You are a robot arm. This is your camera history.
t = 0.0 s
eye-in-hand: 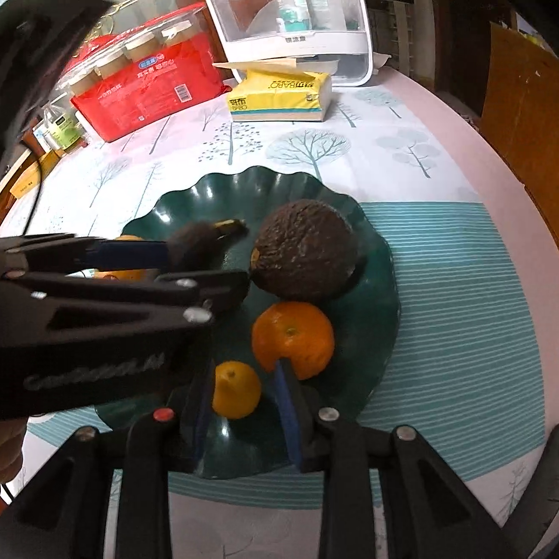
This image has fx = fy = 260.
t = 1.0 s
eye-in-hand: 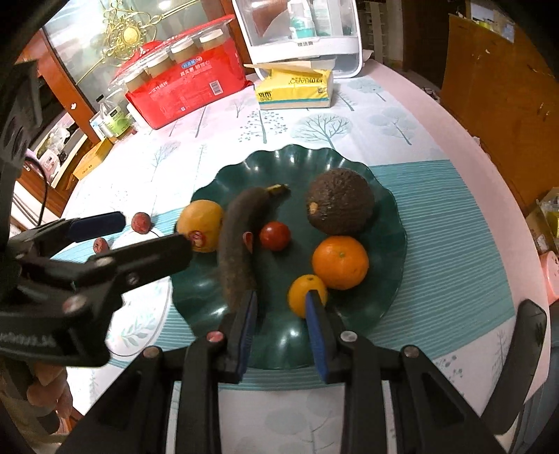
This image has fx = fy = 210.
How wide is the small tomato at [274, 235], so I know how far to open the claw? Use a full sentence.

The span of the small tomato at [274, 235] from edge to edge is 1.1 inches.

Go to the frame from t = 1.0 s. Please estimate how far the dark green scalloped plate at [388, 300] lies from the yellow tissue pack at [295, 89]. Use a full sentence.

The estimated distance from the yellow tissue pack at [295, 89] to the dark green scalloped plate at [388, 300] is 13.4 inches.

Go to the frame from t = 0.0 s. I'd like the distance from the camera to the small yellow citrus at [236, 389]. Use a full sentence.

Along the camera's viewing axis, the small yellow citrus at [236, 389] is 4.7 inches out.

